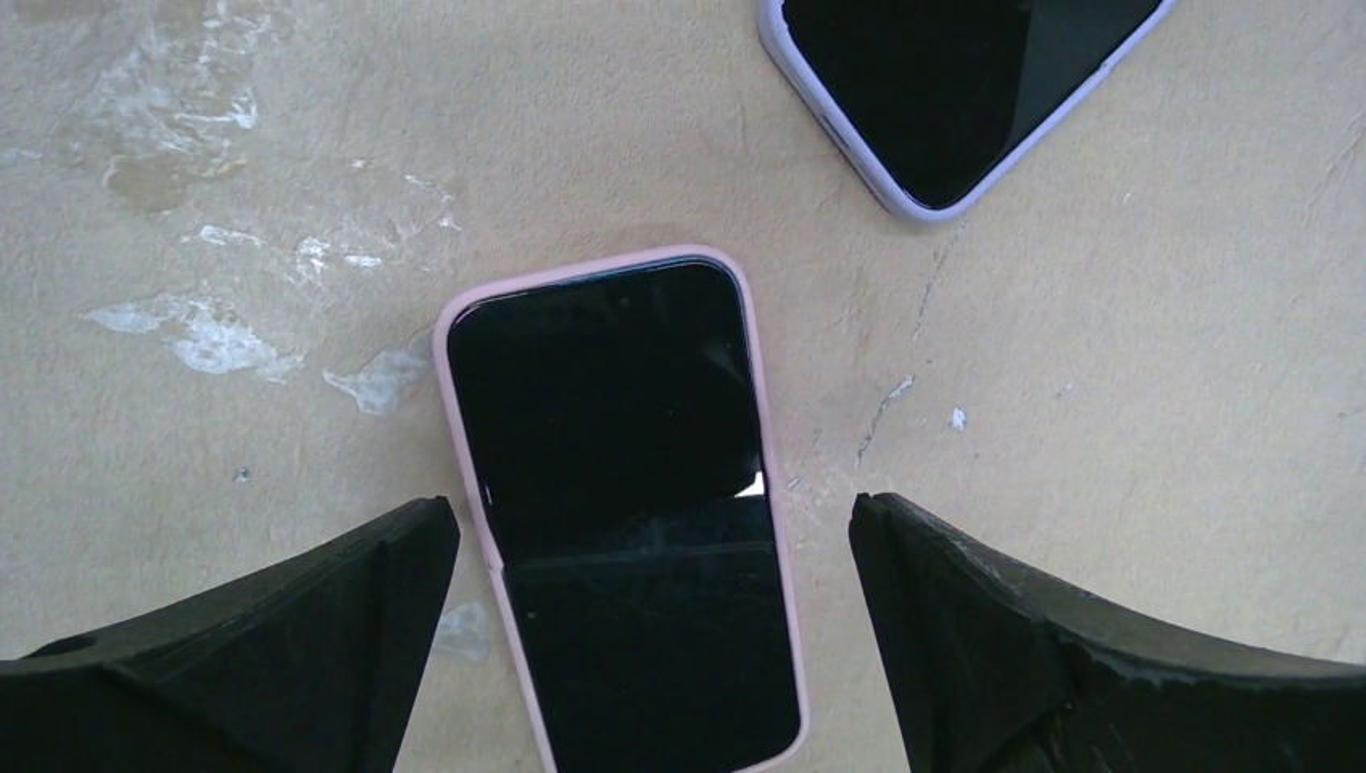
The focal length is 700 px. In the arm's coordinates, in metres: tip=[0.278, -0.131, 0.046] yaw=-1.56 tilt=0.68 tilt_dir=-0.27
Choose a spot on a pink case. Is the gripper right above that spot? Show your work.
Pink case: pixel (500, 289)
Spot straight below the gripper: (638, 474)
Error right in the picture ≈ -0.032 m
Error up in the picture ≈ 0.045 m
Picture right, in the arm's axes = (cos(yaw), sin(yaw)) = (cos(-1.56), sin(-1.56)) = (0.011, -1.000)
Picture up, in the arm's axes = (-sin(yaw), cos(yaw)) = (1.000, 0.011)
Move = error right · picture right + error up · picture up = -0.032 · (0.011, -1.000) + 0.045 · (1.000, 0.011) = (0.045, 0.032) m
Target = tip + move = (0.278, -0.131) + (0.045, 0.032) = (0.323, -0.099) m
Distance to move = √(0.045² + 0.032²) = 0.055 m
Lined up (within 0.02 m)? 0.055 ≥ 0.02, so no
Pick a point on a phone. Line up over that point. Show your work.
Phone: pixel (600, 371)
Spot straight below the gripper: (638, 474)
Error right in the picture ≈ -0.010 m
Error up in the picture ≈ 0.026 m
Picture right, in the arm's axes = (cos(yaw), sin(yaw)) = (cos(-1.56), sin(-1.56)) = (0.011, -1.000)
Picture up, in the arm's axes = (-sin(yaw), cos(yaw)) = (1.000, 0.011)
Move = error right · picture right + error up · picture up = -0.010 · (0.011, -1.000) + 0.026 · (1.000, 0.011) = (0.026, 0.010) m
Target = tip + move = (0.278, -0.131) + (0.026, 0.010) = (0.304, -0.121) m
Distance to move = √(0.026² + 0.010²) = 0.028 m
Lined up before the move (within 0.02 m)? 0.028 ≥ 0.02, so no
